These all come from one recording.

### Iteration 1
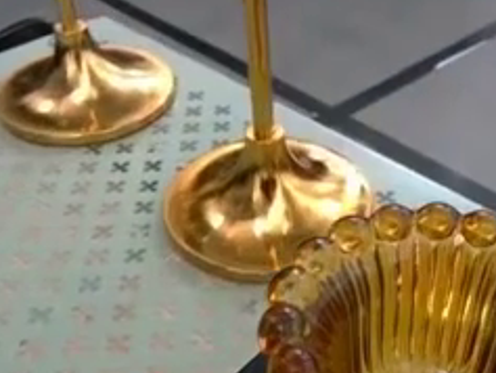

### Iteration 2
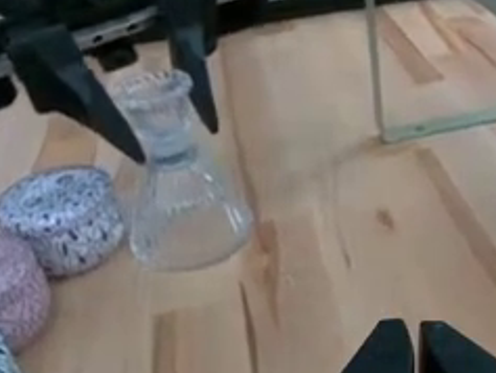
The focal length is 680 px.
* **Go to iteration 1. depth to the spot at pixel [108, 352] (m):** 0.19

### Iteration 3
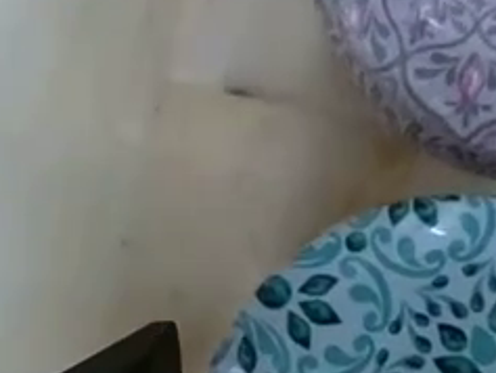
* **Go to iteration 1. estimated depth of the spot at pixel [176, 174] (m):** 0.23
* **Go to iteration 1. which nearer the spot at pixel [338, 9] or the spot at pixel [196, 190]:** spot at pixel [196, 190]
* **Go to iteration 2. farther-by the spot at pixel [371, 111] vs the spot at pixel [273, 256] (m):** 0.13
